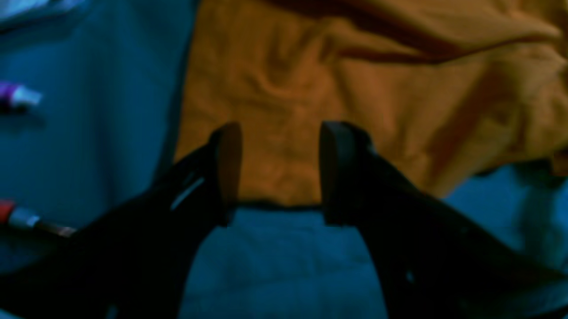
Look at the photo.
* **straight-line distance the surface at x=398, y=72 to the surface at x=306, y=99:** 10.1cm.
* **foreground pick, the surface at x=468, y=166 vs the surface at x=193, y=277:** The surface at x=193, y=277.
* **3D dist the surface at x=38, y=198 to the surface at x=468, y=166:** 35.5cm.
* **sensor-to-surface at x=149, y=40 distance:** 20.2cm.
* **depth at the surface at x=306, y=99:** 22.0cm.
